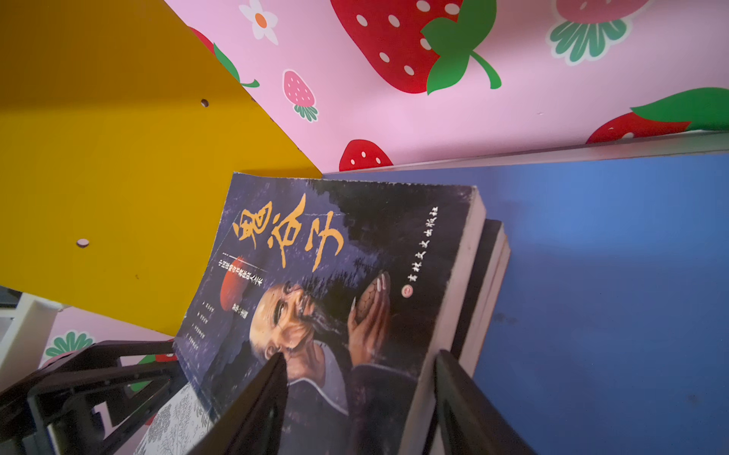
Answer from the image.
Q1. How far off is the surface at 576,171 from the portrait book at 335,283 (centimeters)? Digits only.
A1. 14.1

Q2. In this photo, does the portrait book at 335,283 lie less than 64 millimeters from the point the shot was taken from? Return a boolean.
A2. False

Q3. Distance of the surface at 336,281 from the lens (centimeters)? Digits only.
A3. 11.9

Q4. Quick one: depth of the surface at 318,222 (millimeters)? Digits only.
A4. 141

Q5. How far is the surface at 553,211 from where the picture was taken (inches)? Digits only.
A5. 5.3

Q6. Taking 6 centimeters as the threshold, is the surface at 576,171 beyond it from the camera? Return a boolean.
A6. True

